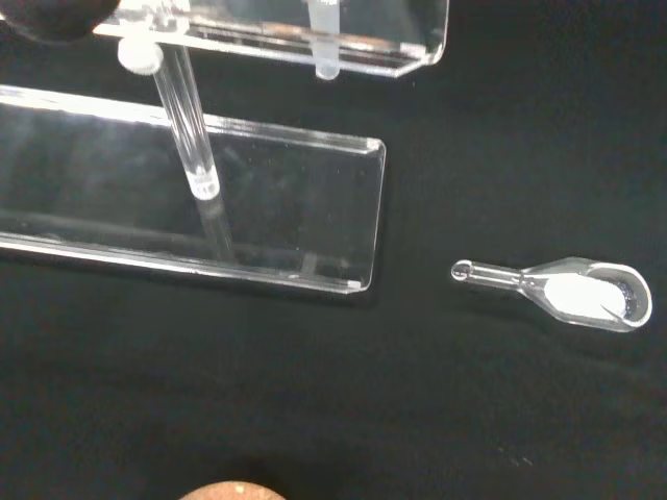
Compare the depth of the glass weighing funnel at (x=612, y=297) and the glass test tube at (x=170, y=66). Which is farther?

The glass weighing funnel

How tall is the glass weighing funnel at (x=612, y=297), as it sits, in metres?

About 0.02 m

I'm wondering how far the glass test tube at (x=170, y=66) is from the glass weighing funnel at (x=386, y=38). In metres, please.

About 0.11 m

